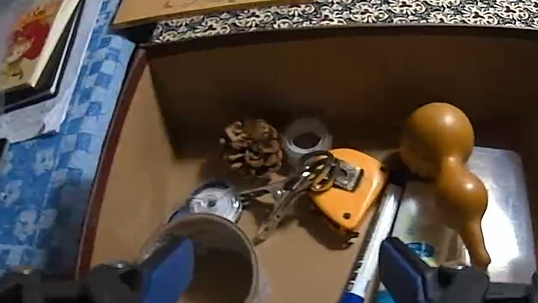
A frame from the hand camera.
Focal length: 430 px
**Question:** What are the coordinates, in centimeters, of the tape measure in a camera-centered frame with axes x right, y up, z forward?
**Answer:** (4.0, -3.6, 31.4)

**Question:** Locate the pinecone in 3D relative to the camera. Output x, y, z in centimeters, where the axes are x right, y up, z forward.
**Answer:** (-3.2, -0.6, 32.2)

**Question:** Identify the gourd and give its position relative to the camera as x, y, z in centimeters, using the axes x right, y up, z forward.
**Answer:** (10.7, -1.4, 28.7)

